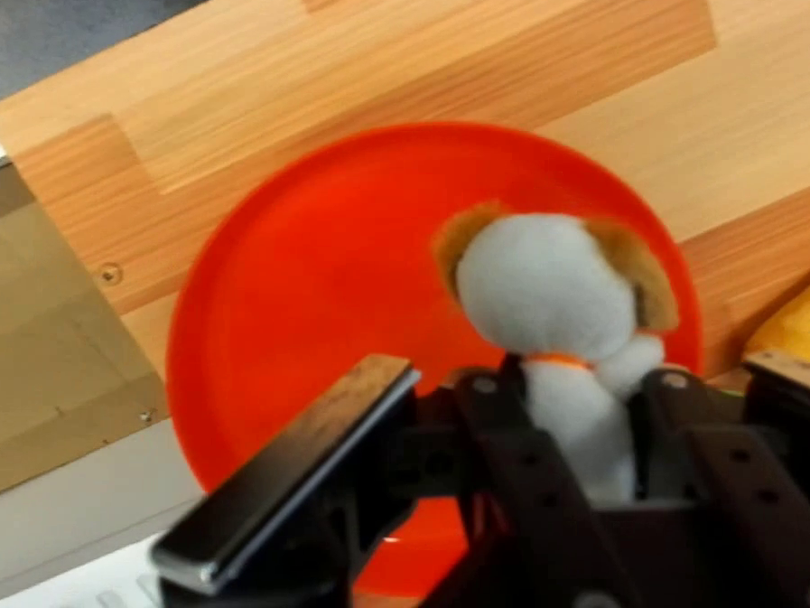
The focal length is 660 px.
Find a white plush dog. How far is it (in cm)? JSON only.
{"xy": [557, 279], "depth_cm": 14.6}
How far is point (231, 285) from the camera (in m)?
0.22
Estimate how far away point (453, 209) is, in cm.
22.0
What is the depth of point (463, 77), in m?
0.21
